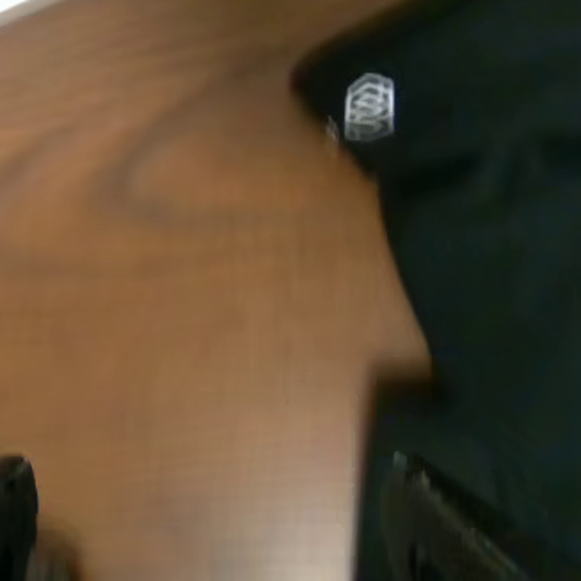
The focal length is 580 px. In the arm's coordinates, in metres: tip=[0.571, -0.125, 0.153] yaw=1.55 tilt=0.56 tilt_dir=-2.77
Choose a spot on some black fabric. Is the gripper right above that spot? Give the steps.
Black fabric: pixel (571, 166)
Where the gripper would land: (291, 379)
Error right in the image ≈ 0.108 m
Error up in the image ≈ 0.086 m
Image right, in the arm's axes = (cos(yaw), sin(yaw)) = (cos(1.55), sin(1.55)) = (0.021, 1.000)
Image up, in the arm's axes = (-sin(yaw), cos(yaw)) = (-1.000, 0.021)
Move = error right × image right + error up × image up = 0.108 × (0.021, 1.000) + 0.086 × (-1.000, 0.021) = (-0.084, 0.110) m
New position = tip + move = (0.571, -0.125) + (-0.084, 0.110) = (0.487, -0.015) m
Distance to move = √((-0.084)² + 0.110²) = 0.138 m
Lined up (within 0.02 m)? 0.138 ≥ 0.02, so no
